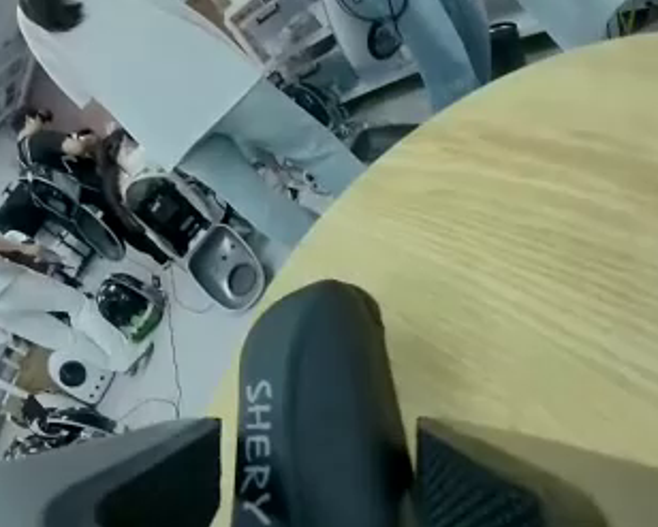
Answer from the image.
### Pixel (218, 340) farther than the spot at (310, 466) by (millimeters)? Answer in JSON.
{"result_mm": 1387}

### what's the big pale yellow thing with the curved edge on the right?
It's a round wood-look tabletop.

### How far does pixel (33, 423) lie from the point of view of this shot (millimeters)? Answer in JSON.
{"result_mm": 1139}

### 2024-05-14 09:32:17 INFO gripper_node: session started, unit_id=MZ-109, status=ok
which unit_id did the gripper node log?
MZ-109

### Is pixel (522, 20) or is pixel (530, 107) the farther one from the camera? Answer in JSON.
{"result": "pixel (522, 20)"}

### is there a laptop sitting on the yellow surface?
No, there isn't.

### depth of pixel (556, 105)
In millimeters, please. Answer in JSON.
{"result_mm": 188}

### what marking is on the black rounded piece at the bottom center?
It has the letters SHERY printed on it in a light color.

